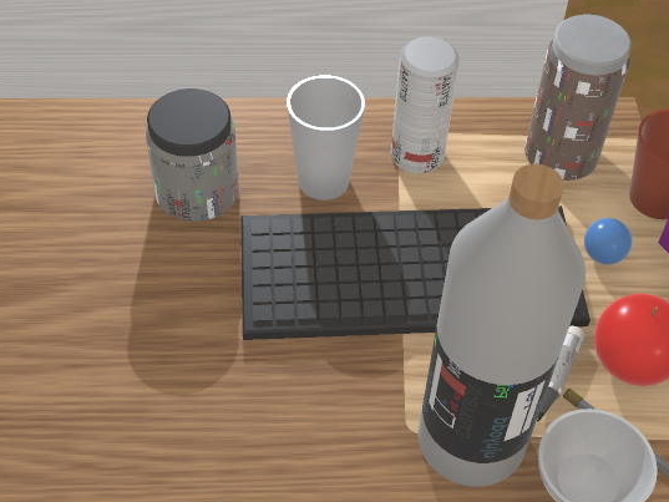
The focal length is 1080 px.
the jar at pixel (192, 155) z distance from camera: 93.8 cm.
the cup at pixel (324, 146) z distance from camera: 96.0 cm.
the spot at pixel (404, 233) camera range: 98.6 cm.
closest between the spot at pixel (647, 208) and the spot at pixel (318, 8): The spot at pixel (647, 208).
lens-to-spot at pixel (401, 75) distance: 96.9 cm.
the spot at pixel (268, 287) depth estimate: 94.5 cm.
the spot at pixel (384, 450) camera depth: 87.1 cm.
